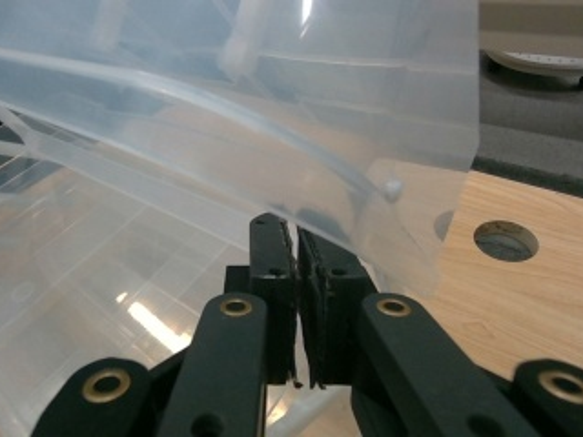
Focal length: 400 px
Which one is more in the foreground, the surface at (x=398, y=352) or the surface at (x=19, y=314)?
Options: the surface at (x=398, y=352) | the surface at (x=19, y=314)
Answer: the surface at (x=398, y=352)
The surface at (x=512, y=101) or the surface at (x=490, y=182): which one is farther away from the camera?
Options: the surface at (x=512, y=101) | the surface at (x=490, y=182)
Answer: the surface at (x=512, y=101)
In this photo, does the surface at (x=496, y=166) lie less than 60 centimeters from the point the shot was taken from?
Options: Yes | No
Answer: No
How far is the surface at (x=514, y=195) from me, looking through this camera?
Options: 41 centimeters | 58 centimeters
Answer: 41 centimeters
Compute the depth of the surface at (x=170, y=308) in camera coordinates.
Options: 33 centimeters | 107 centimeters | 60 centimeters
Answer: 33 centimeters
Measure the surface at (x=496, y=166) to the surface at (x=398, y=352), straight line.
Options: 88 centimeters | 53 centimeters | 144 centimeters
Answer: 144 centimeters
